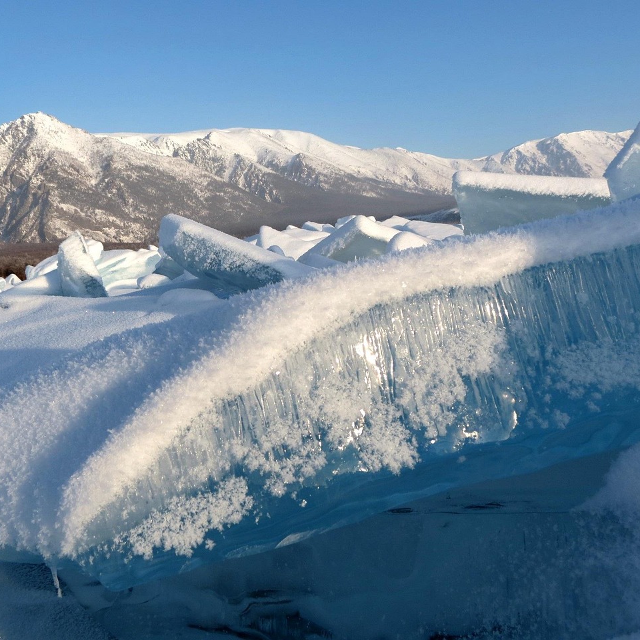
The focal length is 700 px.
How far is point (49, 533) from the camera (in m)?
1.84
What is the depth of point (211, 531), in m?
1.91
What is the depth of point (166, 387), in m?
1.89
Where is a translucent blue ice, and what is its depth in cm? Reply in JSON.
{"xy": [224, 256], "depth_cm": 362.0}
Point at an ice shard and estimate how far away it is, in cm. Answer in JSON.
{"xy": [521, 198], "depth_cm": 371.7}
